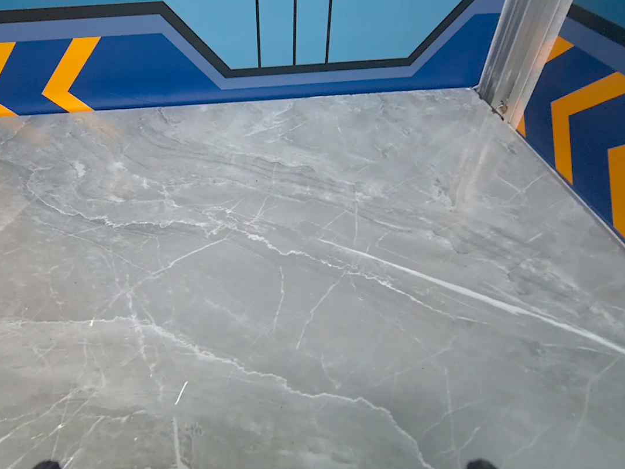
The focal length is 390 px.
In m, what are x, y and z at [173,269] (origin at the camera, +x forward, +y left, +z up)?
(0.242, 0.090, -0.022)

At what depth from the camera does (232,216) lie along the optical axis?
0.281 m

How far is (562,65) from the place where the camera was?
1.359 ft

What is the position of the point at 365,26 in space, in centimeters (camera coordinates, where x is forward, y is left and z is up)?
(42.5, -5.1, 20.0)

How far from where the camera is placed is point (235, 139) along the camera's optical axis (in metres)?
0.353

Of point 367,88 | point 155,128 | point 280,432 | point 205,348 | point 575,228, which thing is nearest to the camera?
point 280,432

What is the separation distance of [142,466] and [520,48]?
1.594 ft

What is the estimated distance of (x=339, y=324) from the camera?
22.2 centimetres

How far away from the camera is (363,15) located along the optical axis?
0.418 m

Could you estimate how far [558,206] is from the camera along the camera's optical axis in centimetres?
30.7

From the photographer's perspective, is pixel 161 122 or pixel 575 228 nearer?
pixel 575 228

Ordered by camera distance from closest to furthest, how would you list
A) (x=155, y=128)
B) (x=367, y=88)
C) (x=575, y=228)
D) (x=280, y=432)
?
1. (x=280, y=432)
2. (x=575, y=228)
3. (x=155, y=128)
4. (x=367, y=88)

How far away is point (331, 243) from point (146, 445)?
158 mm

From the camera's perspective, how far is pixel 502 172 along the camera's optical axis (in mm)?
334

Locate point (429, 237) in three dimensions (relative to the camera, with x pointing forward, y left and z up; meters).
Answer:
(0.276, -0.077, -0.003)

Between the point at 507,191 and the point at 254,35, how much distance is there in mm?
278

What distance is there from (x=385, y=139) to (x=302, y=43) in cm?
14.3

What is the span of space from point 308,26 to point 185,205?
0.774 feet

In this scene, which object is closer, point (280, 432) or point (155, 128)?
point (280, 432)

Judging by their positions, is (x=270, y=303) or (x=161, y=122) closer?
(x=270, y=303)

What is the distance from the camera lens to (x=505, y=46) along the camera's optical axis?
1.478 feet

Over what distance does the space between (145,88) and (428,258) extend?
0.343 metres

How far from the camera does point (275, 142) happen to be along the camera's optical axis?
0.354 metres
